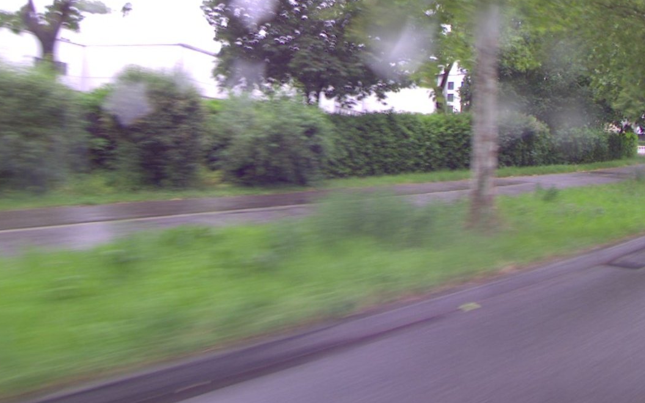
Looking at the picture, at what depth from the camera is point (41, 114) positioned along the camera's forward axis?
451 inches

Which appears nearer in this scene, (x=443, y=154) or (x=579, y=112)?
(x=443, y=154)

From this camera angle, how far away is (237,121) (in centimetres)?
1594

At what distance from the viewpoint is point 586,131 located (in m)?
43.6

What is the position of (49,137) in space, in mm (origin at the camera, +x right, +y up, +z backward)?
(-5295, 1201, -11493)

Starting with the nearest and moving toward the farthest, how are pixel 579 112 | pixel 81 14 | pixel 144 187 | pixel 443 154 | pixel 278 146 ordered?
pixel 144 187 < pixel 278 146 < pixel 81 14 < pixel 443 154 < pixel 579 112

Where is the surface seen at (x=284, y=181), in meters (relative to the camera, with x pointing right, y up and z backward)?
(-1.01, 0.52, -16.02)

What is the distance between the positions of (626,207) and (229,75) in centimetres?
1526

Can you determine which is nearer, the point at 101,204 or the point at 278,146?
the point at 101,204

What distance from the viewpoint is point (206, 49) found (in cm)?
3448

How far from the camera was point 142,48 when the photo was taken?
104 ft

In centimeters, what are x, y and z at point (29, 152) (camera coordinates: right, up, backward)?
(-551, 87, -1114)

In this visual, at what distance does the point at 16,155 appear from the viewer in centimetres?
1117

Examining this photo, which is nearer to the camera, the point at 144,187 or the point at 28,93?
the point at 28,93

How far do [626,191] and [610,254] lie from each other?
31.7ft

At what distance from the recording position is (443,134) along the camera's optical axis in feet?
84.3

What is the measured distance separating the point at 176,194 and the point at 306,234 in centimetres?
562

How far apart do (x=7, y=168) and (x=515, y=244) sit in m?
9.08

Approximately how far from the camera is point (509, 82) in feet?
123

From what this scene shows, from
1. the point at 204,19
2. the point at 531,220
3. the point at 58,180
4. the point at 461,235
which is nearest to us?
the point at 461,235

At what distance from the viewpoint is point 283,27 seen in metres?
21.0

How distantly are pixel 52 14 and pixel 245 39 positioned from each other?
788cm

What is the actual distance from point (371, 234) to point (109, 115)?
728 centimetres
